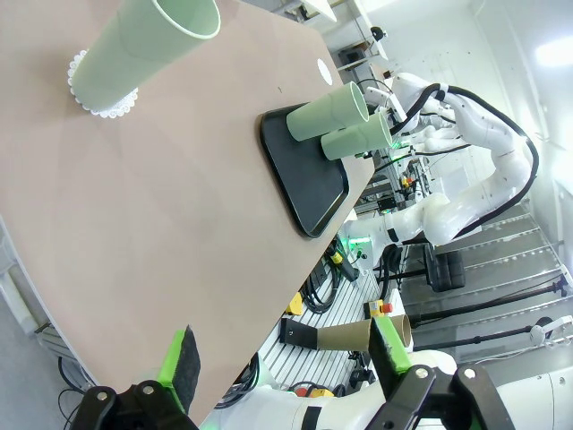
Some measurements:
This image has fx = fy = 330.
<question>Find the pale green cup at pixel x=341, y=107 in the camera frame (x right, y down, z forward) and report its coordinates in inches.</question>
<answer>(4.1, -8.1, 22.9)</answer>
